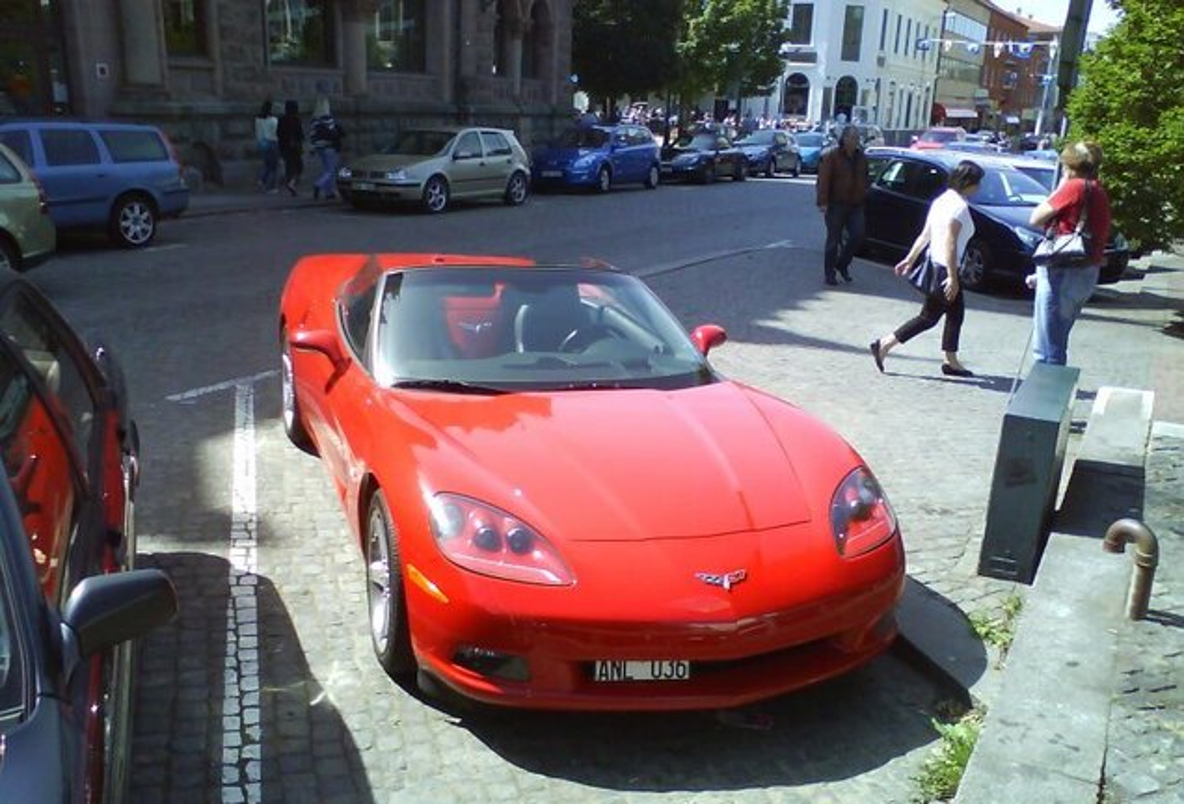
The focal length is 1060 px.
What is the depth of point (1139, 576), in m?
4.05
